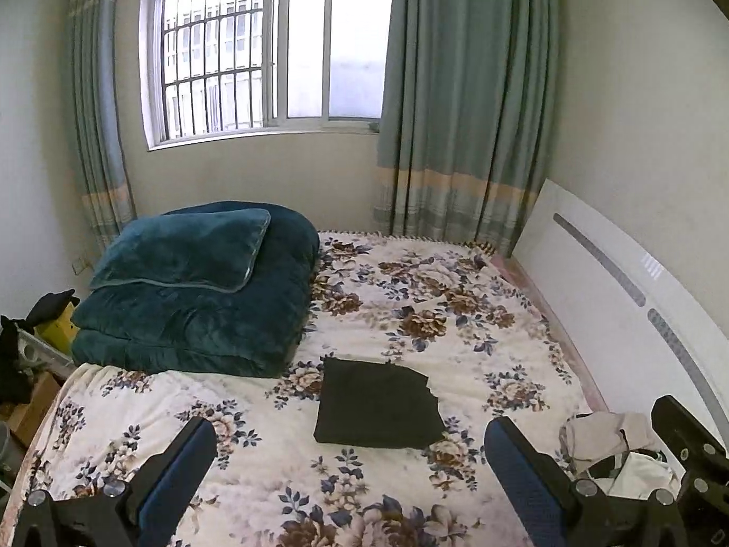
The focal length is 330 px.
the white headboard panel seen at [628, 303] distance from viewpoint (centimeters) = 84
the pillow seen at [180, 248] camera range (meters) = 1.02
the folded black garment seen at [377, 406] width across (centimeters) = 32
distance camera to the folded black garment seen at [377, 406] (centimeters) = 84
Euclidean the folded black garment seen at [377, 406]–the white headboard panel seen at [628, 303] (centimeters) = 96
